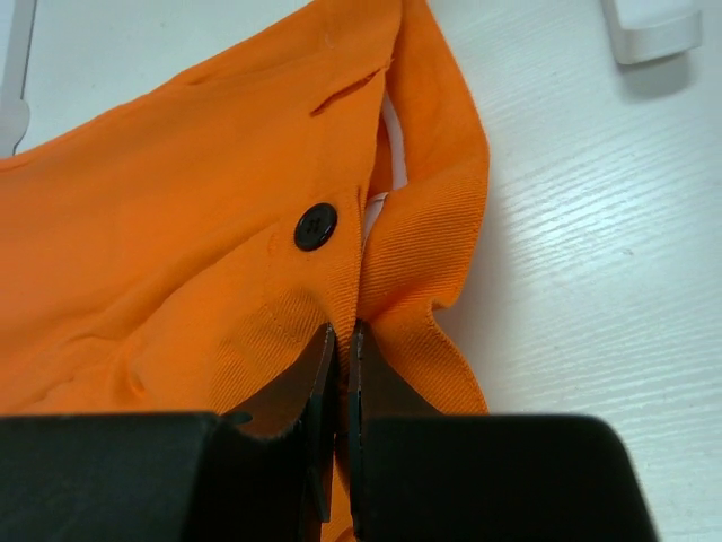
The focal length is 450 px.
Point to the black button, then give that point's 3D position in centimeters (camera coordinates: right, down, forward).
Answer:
(314,226), at (-2.0, -2.0, 18.3)

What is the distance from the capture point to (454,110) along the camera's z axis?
0.203 metres

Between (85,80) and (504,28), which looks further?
(85,80)

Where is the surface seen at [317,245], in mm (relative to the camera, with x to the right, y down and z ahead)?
(-18, -11, 177)

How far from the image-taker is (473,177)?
16.4 centimetres

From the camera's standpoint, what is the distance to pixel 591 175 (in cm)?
21.6

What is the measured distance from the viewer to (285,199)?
234 millimetres

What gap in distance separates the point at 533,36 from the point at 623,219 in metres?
0.115

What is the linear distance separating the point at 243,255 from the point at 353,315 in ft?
0.336

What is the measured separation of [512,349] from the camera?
21.3cm

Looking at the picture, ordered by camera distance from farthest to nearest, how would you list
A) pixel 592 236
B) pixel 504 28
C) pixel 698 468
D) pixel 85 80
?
pixel 85 80, pixel 504 28, pixel 592 236, pixel 698 468

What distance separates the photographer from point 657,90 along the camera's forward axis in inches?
8.40

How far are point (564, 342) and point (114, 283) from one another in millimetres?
273

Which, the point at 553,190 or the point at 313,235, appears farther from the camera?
the point at 553,190

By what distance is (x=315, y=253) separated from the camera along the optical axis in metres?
0.177

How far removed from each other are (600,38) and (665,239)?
0.112 metres

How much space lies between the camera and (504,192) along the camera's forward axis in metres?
0.231

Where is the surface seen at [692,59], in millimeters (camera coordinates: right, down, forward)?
(157, -102, 210)
